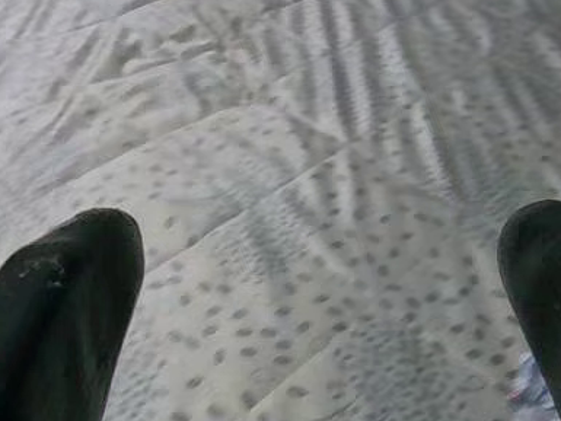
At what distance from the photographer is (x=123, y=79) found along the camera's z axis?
1.531 feet

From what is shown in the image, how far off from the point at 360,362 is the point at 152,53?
0.327 meters

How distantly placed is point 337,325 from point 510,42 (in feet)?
1.184

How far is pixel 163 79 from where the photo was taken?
469mm

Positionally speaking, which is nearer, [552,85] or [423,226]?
[423,226]

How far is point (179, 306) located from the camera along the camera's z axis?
0.311m

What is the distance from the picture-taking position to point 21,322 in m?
0.064

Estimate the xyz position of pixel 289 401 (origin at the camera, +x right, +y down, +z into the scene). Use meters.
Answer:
(0.004, 0.088, 0.274)

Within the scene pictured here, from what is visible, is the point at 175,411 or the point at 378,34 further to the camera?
the point at 378,34

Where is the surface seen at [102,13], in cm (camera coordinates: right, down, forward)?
(-16.4, -18.1, 54.7)

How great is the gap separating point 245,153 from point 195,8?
0.226 m

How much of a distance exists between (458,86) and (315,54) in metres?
0.122

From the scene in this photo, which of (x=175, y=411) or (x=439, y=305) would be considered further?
(x=439, y=305)

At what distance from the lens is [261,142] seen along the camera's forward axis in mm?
414

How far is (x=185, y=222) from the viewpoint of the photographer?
0.355m

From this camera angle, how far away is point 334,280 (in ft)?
1.069

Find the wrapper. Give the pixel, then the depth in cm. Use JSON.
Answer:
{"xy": [539, 414], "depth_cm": 27.2}

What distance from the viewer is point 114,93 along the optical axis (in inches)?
17.82
